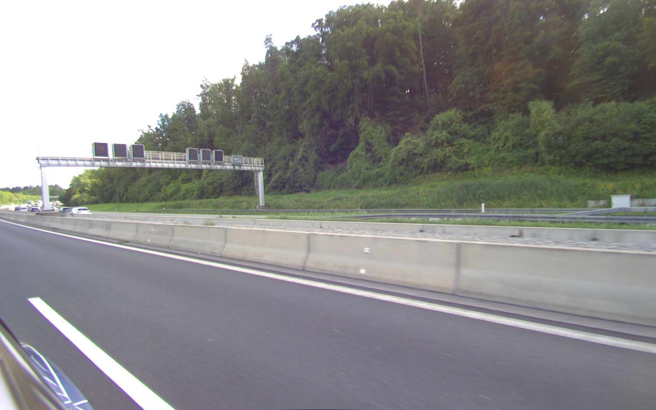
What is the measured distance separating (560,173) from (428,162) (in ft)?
48.7

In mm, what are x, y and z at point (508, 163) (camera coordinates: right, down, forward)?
(22351, -4741, 40931)

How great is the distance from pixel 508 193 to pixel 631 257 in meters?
33.3

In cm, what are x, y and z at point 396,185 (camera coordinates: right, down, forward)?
(1065, -260, 4952)

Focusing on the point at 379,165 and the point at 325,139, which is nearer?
the point at 379,165

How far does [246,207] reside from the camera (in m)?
59.3

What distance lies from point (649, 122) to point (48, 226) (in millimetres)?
54372

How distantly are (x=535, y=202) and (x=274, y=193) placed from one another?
47444mm

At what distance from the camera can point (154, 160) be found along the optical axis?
4172 cm

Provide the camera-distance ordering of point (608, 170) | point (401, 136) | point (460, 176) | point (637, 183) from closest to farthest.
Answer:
point (637, 183)
point (608, 170)
point (460, 176)
point (401, 136)

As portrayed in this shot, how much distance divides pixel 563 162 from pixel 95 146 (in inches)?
2010

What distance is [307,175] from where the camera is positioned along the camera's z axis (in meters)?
61.8

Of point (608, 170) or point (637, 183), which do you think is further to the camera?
point (608, 170)

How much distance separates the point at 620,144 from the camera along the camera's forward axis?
32655 mm

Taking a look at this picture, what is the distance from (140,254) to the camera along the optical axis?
11.1 m

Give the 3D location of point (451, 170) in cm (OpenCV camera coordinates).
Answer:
(1682, -420, 4464)

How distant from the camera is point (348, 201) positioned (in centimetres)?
4733

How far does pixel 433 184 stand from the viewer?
43341mm

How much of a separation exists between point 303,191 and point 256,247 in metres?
51.2

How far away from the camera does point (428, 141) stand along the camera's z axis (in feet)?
156

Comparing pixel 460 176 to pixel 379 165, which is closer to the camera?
pixel 460 176

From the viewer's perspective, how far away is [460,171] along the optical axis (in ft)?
146

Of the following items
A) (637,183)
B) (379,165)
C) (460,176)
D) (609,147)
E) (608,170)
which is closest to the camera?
(637,183)
